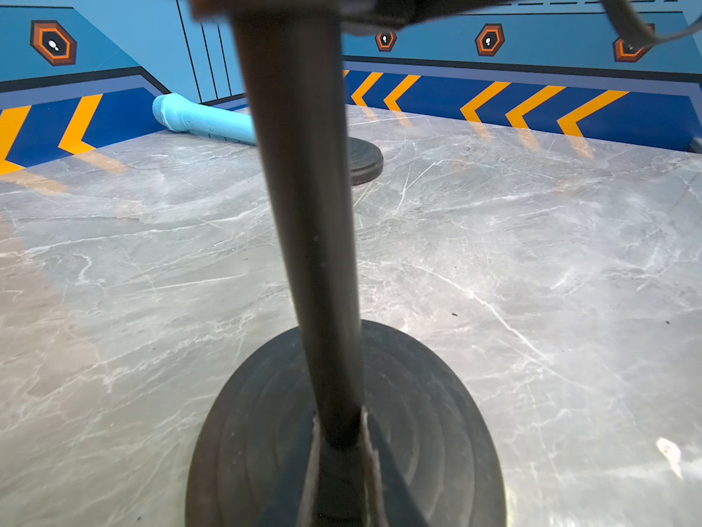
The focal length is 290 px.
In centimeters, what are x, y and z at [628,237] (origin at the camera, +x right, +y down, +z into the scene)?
(22.5, -2.0, 24.6)

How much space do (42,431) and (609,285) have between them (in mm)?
318

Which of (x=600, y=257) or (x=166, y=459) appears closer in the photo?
(x=166, y=459)

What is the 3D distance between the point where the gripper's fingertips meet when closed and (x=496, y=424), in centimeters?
7.7

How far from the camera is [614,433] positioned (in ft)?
0.429

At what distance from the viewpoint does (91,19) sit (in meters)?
0.371

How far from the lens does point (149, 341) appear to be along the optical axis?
0.157 meters

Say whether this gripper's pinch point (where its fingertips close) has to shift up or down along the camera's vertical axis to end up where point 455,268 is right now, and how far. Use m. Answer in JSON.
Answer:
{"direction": "up", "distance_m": 0.046}

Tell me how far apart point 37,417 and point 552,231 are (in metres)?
0.343

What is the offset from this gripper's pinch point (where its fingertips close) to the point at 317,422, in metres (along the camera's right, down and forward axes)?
(-0.007, -0.006, -0.010)

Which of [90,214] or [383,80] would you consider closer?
[90,214]

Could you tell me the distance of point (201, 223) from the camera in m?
0.248

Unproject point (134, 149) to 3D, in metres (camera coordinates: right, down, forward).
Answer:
(-0.289, -0.142, 0.382)

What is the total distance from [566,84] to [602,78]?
46mm

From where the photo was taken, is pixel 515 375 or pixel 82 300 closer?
pixel 515 375

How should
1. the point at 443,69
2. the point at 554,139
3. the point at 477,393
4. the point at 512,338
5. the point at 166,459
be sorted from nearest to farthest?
1. the point at 166,459
2. the point at 477,393
3. the point at 512,338
4. the point at 554,139
5. the point at 443,69

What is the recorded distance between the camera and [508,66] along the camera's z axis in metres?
0.520

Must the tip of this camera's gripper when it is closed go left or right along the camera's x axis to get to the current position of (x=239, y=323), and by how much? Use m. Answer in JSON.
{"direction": "left", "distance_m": 0.062}

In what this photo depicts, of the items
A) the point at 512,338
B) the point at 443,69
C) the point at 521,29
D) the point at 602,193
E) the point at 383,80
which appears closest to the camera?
the point at 512,338

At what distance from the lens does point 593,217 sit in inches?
10.63

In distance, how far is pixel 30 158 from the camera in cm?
36.1

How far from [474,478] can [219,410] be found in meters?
0.097

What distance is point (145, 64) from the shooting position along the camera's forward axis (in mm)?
440

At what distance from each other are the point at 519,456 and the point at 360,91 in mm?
705

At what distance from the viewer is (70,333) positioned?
0.160 meters

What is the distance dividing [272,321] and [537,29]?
1.971ft

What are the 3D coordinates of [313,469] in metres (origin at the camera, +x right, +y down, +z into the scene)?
(-0.009, 0.045, 0.070)
